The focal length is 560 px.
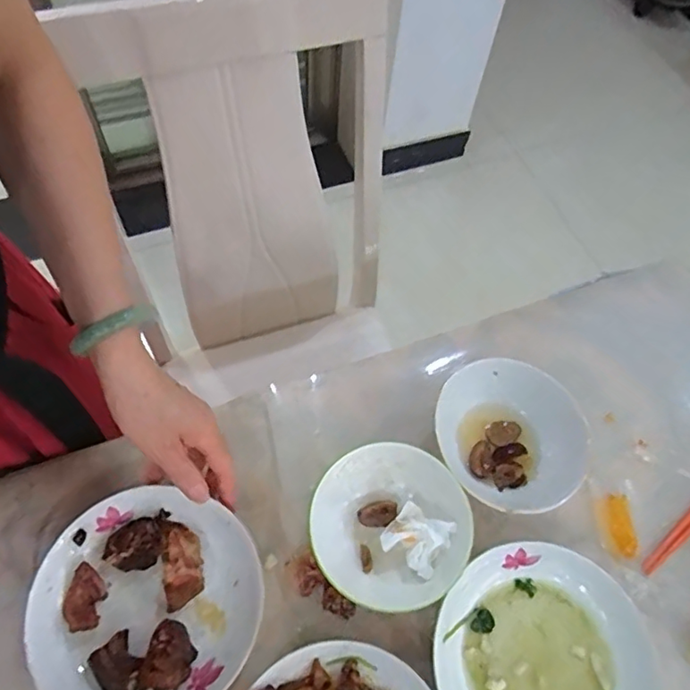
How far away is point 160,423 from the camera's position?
1.352 ft

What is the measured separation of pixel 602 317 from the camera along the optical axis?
611mm

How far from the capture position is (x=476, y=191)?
1756 millimetres

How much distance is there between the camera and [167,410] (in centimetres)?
41.6

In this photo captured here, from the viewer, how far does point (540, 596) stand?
465 mm

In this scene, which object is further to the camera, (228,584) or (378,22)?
(378,22)

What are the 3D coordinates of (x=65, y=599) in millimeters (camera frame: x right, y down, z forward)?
(-214, 195, 431)

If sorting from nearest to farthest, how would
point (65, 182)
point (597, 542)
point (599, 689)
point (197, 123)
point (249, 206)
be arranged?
1. point (65, 182)
2. point (599, 689)
3. point (597, 542)
4. point (197, 123)
5. point (249, 206)

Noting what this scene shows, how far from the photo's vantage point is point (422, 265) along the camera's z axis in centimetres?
173.8

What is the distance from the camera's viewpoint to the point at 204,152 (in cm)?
66.6

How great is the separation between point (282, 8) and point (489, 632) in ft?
1.997

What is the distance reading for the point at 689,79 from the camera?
2058 mm

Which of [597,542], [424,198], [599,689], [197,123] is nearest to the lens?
[599,689]

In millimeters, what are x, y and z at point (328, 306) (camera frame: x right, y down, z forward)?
(-27, -64, 932)

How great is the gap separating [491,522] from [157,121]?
21.26 inches

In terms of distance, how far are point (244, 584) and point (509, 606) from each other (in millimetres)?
217

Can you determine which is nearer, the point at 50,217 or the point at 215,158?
the point at 50,217

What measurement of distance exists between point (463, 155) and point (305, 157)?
117.7cm

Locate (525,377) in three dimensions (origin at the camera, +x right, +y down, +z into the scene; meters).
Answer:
(0.164, 0.030, 0.511)

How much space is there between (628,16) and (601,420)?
220.2 centimetres

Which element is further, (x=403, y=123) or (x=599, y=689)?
(x=403, y=123)

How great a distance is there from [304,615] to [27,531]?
24.2cm

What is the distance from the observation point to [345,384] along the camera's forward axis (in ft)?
1.856
